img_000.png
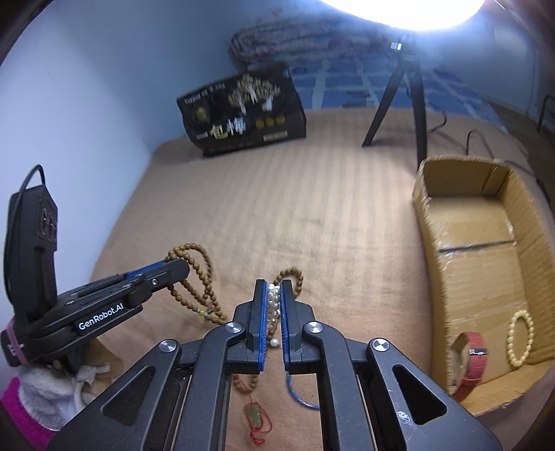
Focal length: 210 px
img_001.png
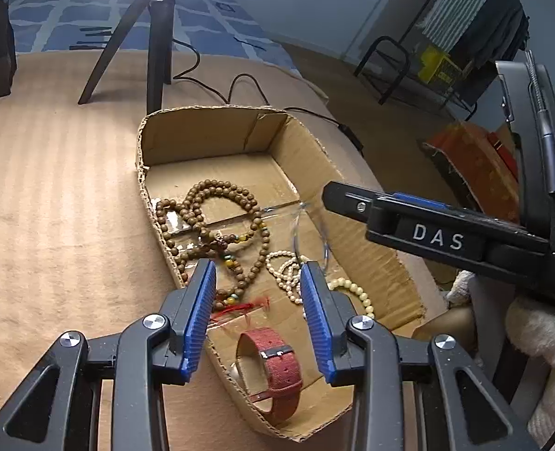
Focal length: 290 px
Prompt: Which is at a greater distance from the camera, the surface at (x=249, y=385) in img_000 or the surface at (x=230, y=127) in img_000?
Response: The surface at (x=230, y=127) in img_000

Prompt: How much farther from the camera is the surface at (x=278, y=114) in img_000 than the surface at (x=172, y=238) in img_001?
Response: 12.0 cm

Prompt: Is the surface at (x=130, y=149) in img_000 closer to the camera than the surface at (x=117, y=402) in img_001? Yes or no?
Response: No

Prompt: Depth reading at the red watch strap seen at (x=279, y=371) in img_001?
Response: ~14.4 cm

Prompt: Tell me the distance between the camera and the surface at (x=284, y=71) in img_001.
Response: ~50.4 cm

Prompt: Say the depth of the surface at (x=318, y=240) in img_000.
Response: ~25.0 cm

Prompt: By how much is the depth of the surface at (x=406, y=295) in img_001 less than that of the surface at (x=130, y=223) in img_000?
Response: 18.0 cm

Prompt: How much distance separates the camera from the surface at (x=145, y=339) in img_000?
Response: ~24.3 cm

